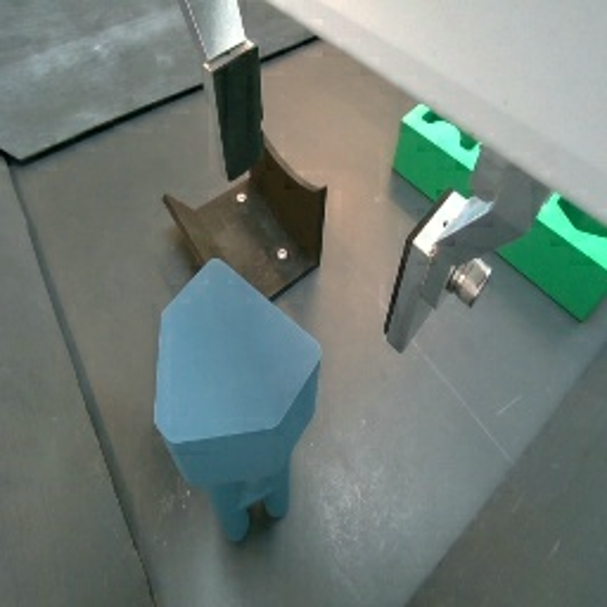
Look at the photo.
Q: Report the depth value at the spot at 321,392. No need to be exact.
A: The depth is 12 inches.
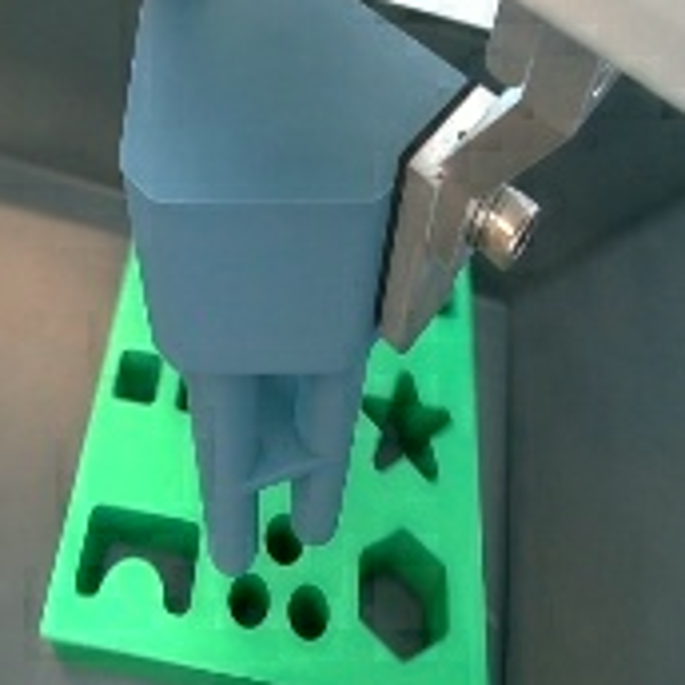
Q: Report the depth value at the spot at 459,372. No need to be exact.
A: The depth is 16 inches.
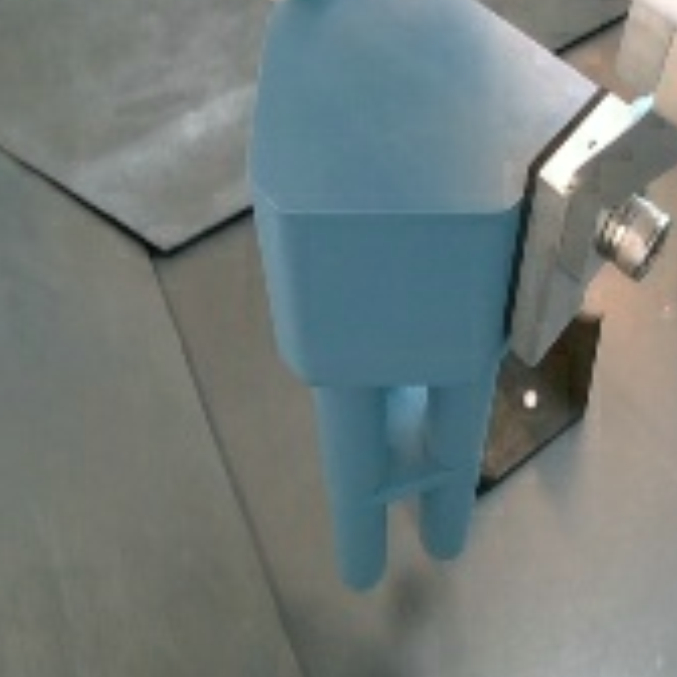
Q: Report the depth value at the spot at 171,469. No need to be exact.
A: The depth is 16 inches.
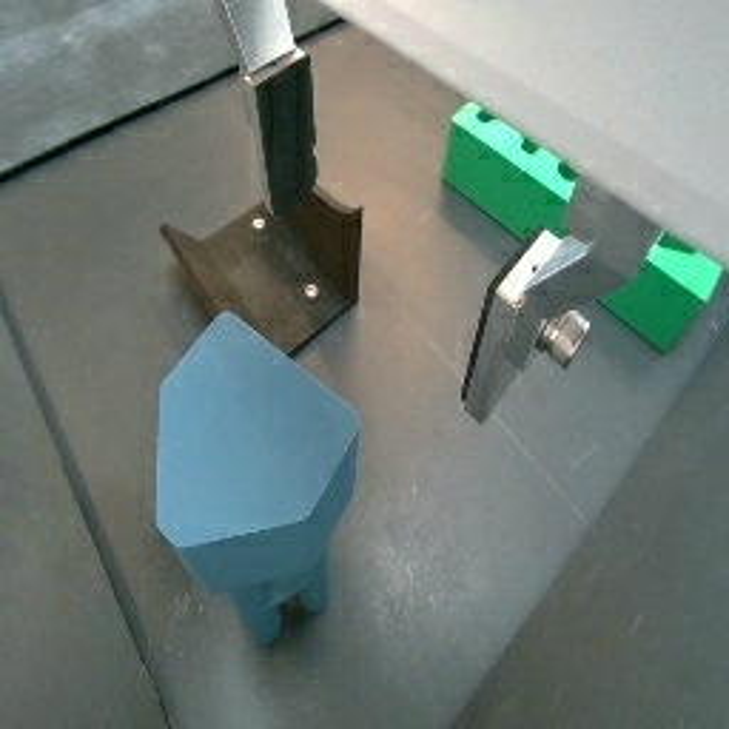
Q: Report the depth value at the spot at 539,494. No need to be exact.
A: The depth is 12 inches.
